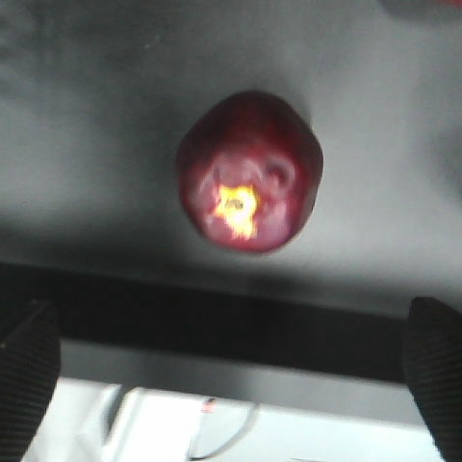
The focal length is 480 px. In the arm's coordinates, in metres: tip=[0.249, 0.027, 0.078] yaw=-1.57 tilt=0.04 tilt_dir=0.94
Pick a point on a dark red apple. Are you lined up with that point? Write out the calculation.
Dark red apple: pixel (249, 161)
Spot straight below the gripper: (236, 209)
Gap right in the picture: about 0.005 m
Gap up in the picture: about 0.022 m
Picture right, in the arm's axes = (cos(yaw), sin(yaw)) = (cos(-1.57), sin(-1.57)) = (0.001, -1.000)
Picture up, in the arm's axes = (-sin(yaw), cos(yaw)) = (1.000, 0.001)
Move = gap right * picture right + gap up * picture up = 0.005 * (0.001, -1.000) + 0.022 * (1.000, 0.001) = (0.022, -0.005) m
Target = tip + move = (0.249, 0.027) + (0.022, -0.005) = (0.271, 0.022) m
Distance to move = sqrt(0.022^2 + (-0.005)^2) = 0.023 m
Lined up (within 0.02 m)? 0.023 >= 0.02, so no
